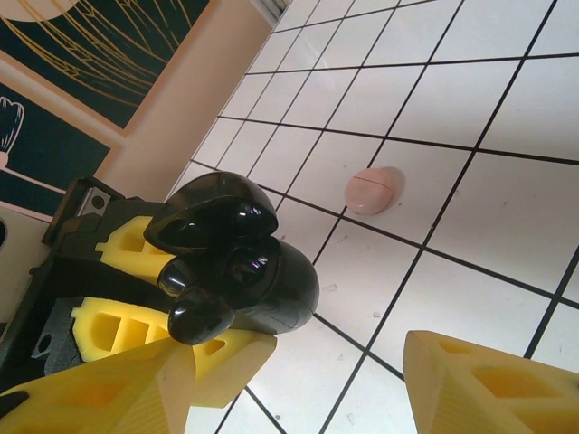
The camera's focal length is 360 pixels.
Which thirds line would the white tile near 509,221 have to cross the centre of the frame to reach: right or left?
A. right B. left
B
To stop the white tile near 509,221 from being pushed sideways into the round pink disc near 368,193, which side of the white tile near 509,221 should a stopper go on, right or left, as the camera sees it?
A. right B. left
B
